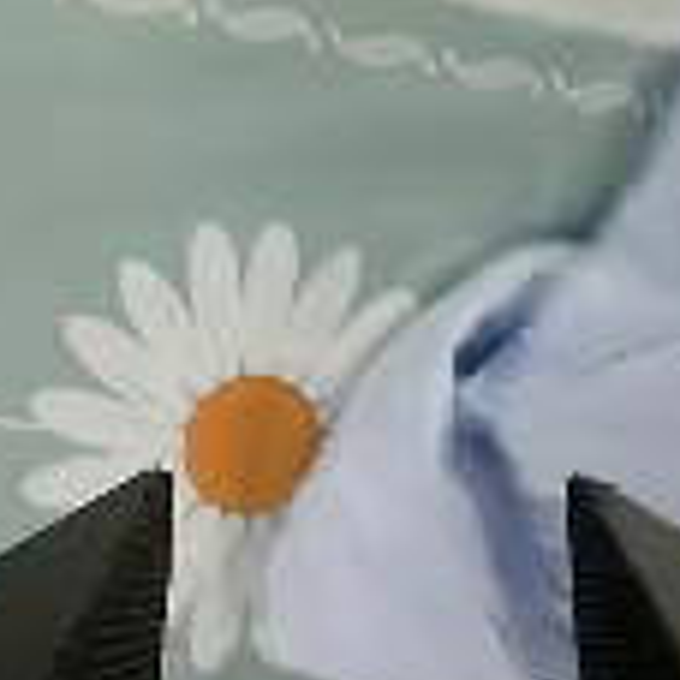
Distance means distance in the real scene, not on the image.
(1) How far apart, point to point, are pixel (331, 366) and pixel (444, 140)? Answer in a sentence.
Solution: Pixel (331, 366) and pixel (444, 140) sit about 71 mm from each other.
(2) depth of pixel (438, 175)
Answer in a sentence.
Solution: Seen from the camera, pixel (438, 175) lies at a depth of 398 mm.
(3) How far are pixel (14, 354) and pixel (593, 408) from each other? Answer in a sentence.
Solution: A straight line from pixel (14, 354) to pixel (593, 408) would be 161 mm long.
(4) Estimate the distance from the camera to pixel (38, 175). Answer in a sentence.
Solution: The depth of pixel (38, 175) is 360 mm.
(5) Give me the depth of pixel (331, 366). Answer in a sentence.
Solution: The depth at pixel (331, 366) is 389 mm.
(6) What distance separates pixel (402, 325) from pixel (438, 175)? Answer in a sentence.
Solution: The segment joining pixel (402, 325) and pixel (438, 175) has a length of 43 mm.
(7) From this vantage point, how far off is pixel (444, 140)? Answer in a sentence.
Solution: Pixel (444, 140) is at a depth of 398 mm.
